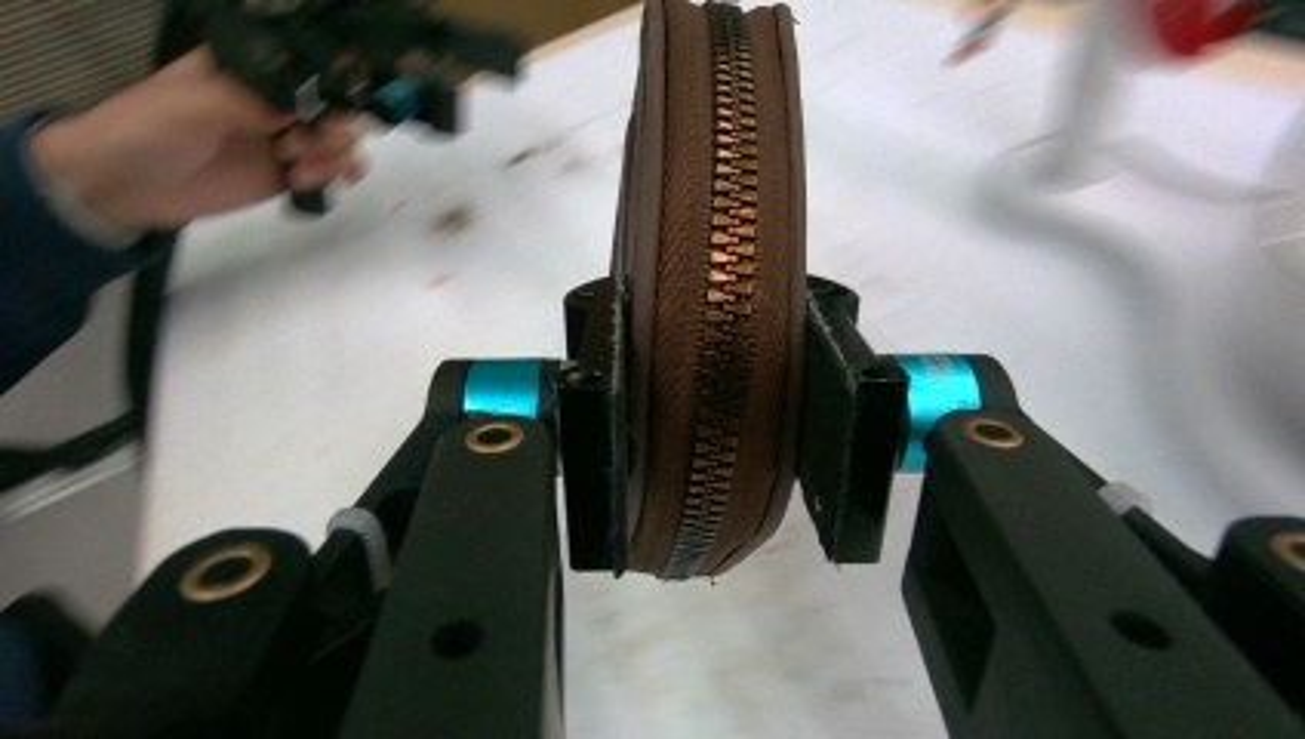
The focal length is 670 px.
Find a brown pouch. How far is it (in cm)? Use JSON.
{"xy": [709, 254], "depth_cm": 9.0}
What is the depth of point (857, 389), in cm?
8.0
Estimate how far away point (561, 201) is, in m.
0.369
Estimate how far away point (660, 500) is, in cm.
9.7
